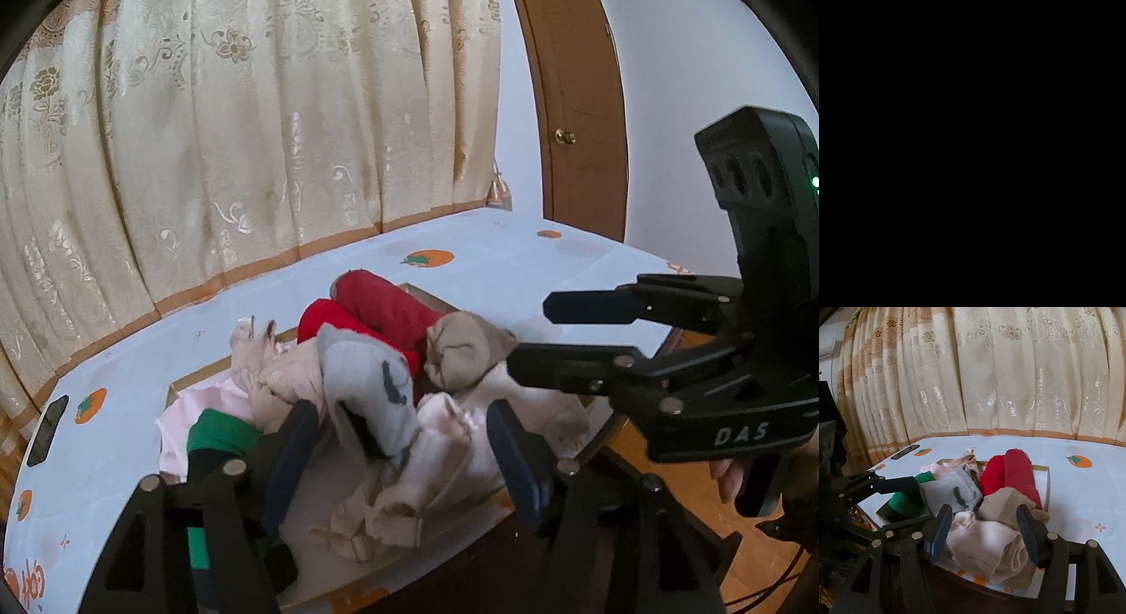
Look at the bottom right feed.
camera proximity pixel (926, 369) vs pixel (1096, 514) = pixel (1096, 514)
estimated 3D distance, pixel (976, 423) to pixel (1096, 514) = 0.609 m
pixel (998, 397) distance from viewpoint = 0.560 m
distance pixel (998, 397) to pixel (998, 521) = 0.532 m
